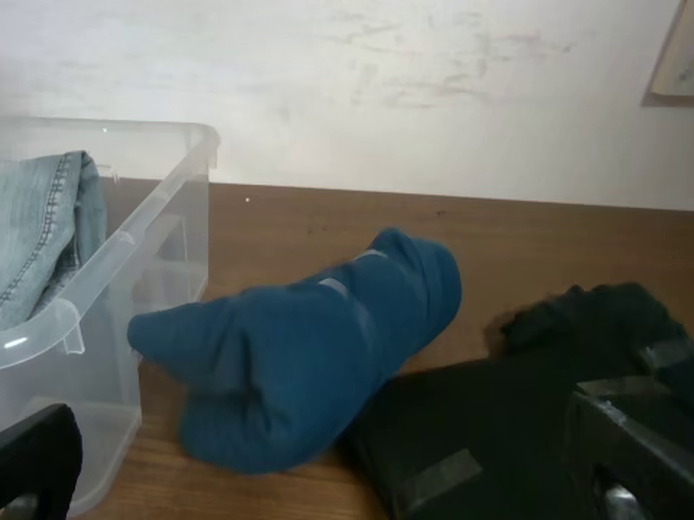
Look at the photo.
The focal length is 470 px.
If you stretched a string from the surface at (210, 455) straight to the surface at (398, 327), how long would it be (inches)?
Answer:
roughly 5.0 inches
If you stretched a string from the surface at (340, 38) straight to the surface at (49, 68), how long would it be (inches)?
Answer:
roughly 14.3 inches
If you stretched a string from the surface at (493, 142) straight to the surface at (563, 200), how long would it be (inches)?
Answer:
roughly 5.0 inches
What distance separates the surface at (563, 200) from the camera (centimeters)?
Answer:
Somewhere near 64.2 centimeters.
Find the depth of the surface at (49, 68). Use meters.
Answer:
It's roughly 0.547 meters from the lens.
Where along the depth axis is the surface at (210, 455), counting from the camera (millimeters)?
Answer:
That's 248 millimeters.
